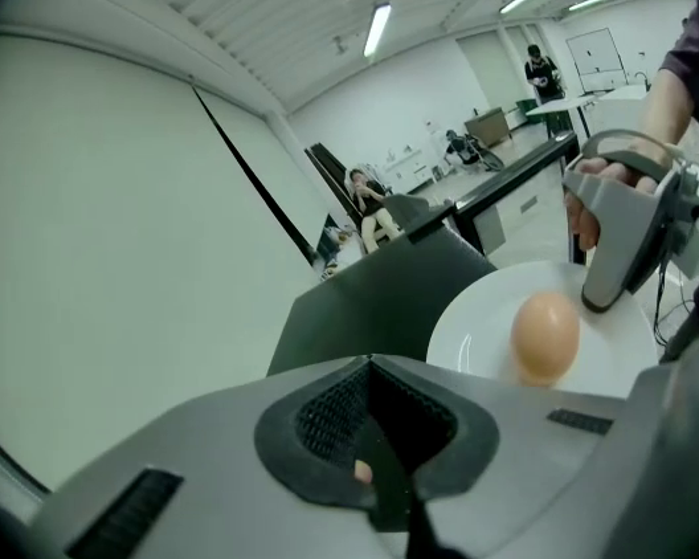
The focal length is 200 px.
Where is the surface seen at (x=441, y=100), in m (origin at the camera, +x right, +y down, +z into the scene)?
(1.972, -3.977, 3.114)

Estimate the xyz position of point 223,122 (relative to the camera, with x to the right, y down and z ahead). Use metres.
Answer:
(-1.207, -1.390, 1.366)

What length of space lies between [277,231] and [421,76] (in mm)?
4690

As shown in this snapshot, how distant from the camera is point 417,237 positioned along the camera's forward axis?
0.349 m

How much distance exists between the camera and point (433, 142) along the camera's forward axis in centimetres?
357.0

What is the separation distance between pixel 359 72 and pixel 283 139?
7.630 feet

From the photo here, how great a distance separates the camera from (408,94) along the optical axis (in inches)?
121.67

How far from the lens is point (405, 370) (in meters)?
0.087

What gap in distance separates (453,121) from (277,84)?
3.752m

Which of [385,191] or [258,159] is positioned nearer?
[258,159]

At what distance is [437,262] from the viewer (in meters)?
0.261

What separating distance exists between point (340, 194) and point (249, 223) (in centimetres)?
238.3

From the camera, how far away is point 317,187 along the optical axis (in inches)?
126.35

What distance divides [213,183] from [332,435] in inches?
56.68

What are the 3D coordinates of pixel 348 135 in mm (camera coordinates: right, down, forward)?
(-71, -2938, 3498)

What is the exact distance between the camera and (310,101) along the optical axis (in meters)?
3.131

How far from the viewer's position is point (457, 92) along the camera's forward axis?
2993 millimetres

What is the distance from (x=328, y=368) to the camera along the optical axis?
9.8cm

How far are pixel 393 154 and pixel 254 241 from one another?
380.8cm

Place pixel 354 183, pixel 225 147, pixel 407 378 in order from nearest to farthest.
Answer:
1. pixel 407 378
2. pixel 225 147
3. pixel 354 183

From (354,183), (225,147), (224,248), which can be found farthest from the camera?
(354,183)

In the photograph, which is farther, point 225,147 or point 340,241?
point 340,241

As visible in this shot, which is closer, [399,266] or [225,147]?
[399,266]
